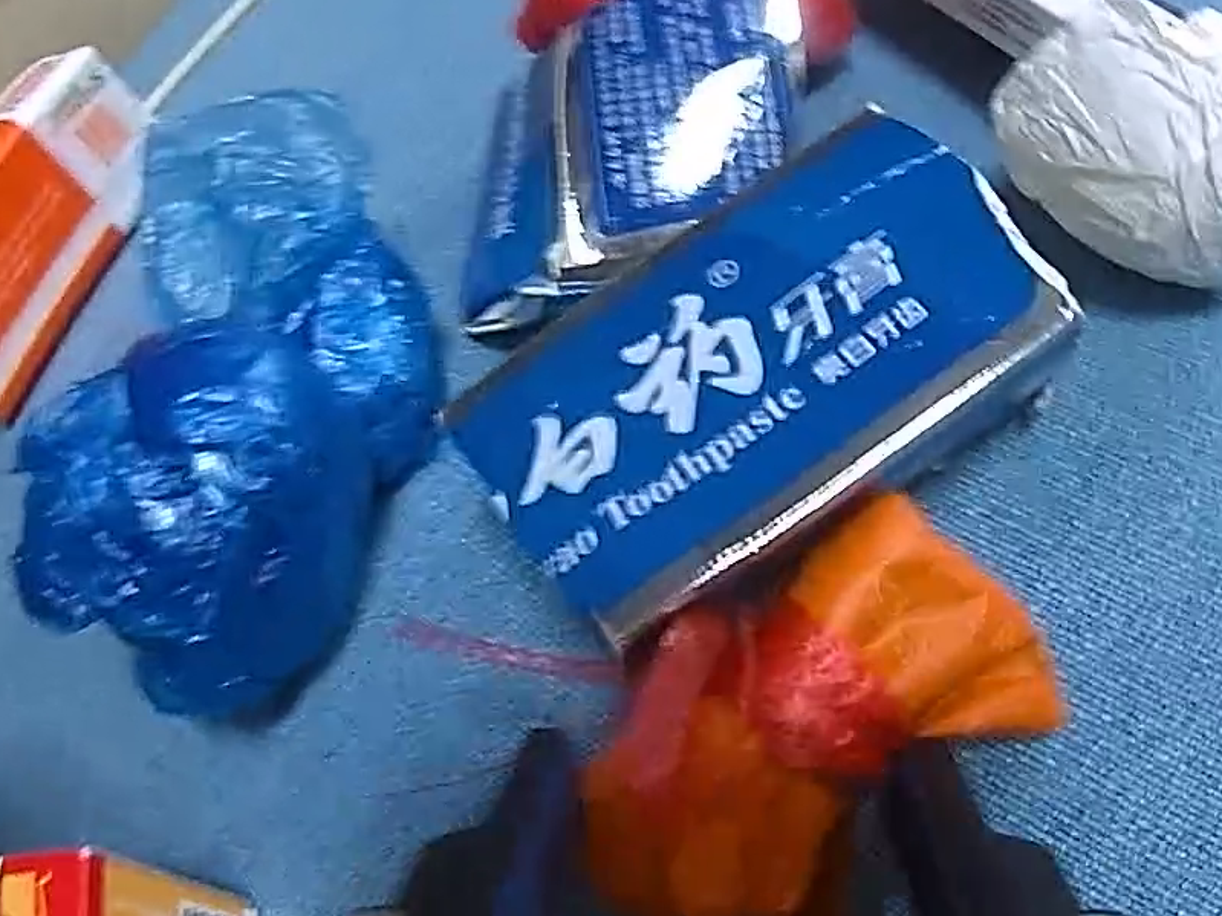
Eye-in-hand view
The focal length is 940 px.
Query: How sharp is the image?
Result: Somewhat blurry, with shiny glare spots
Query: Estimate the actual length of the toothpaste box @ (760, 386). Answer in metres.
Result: 0.082 metres
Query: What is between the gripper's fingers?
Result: A crumpled orange and red plastic bag is between the fingers.
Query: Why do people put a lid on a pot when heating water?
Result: A lid keeps the heat in, so the water boils faster.
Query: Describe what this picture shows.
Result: Crumpled plastic bags in blue, white, orange and red lie with blue and silver packages and other boxes on a blue fabric surface, with dark gripper fingers at the bottom.
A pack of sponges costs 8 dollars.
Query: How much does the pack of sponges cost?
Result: 8 dollars
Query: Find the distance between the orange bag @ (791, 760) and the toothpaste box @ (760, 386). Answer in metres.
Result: 0.049 metres
